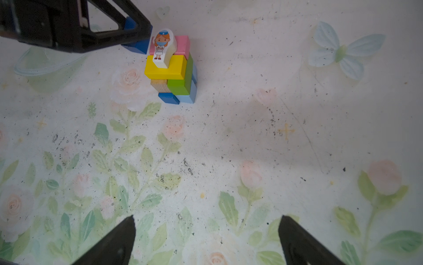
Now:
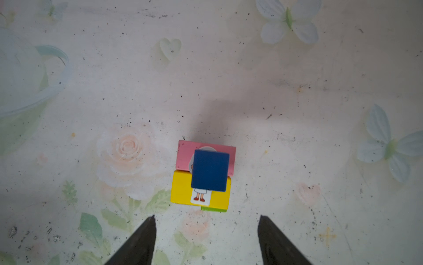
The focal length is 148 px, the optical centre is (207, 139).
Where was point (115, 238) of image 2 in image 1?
[116, 139]
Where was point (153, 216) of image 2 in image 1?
[143, 122]
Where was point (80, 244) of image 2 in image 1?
[94, 144]
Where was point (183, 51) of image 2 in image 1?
[171, 12]
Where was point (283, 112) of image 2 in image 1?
[242, 39]
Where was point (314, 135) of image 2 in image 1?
[268, 51]
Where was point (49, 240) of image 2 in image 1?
[74, 143]
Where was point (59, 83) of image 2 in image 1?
hidden
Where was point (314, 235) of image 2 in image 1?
[274, 131]
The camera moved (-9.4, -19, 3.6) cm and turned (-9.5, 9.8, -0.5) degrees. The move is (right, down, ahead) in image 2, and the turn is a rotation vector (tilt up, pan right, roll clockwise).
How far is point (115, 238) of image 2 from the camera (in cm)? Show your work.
Same point in image 1: (116, 139)
Lens distortion: small, but non-square pixels can throw off triangulation
Estimated depth ~ 22.7 cm
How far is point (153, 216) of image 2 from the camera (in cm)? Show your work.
Same point in image 1: (143, 122)
Lens distortion: small, but non-square pixels can throw off triangulation
Estimated depth ~ 22.7 cm
